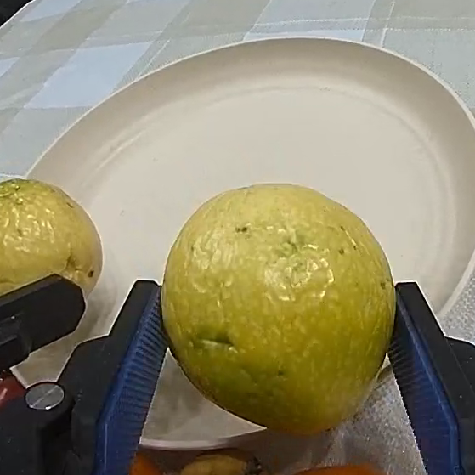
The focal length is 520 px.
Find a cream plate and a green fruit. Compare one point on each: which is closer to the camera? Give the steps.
Cream plate: at (347, 120), depth: about 28.9 cm
Green fruit: at (277, 285), depth: about 9.7 cm
Comparison: 9.7 < 28.9
Closer: green fruit
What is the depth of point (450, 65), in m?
0.31
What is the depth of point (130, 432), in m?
0.08
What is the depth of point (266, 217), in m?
0.11
